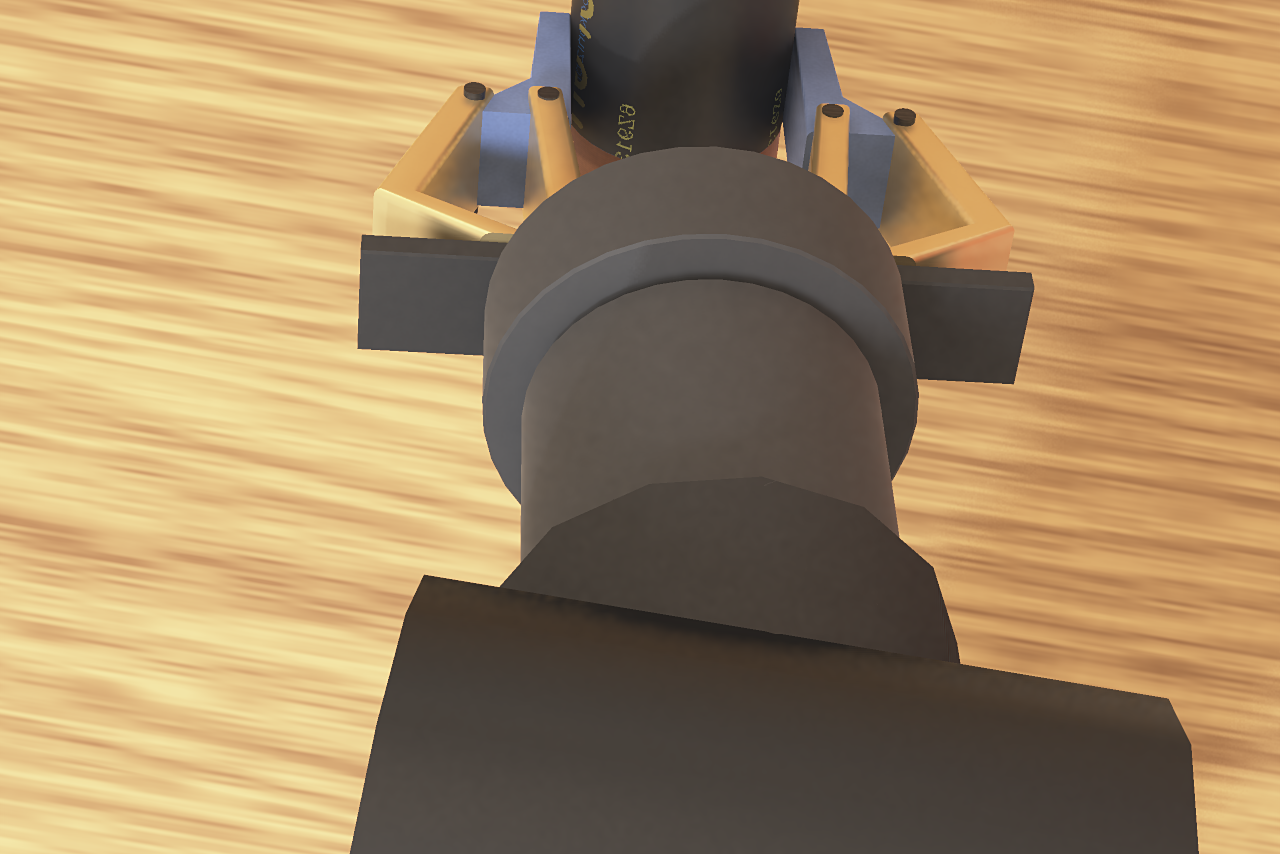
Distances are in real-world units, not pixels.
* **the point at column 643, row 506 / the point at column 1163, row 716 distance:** 8.9cm.
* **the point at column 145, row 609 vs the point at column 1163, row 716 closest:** The point at column 1163, row 716.
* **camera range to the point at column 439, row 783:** 39.0cm.
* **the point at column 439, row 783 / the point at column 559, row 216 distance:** 16.7cm.
